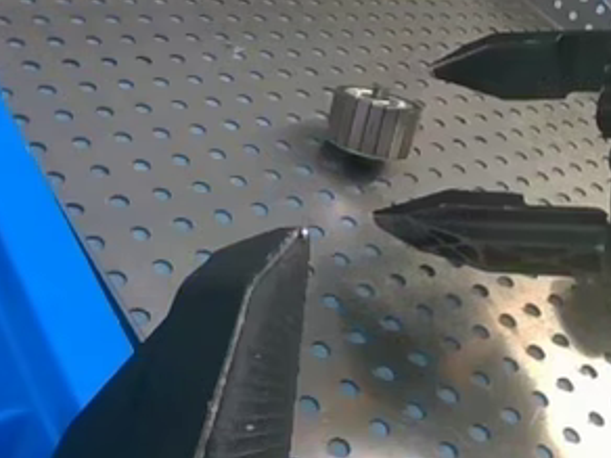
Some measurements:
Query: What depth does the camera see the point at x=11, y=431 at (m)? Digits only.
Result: 0.157
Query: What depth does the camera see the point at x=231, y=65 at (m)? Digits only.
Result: 0.341
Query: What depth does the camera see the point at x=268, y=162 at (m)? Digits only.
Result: 0.300
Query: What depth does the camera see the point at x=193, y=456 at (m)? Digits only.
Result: 0.065
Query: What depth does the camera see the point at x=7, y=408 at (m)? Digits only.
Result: 0.166
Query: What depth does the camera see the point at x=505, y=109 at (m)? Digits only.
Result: 0.395
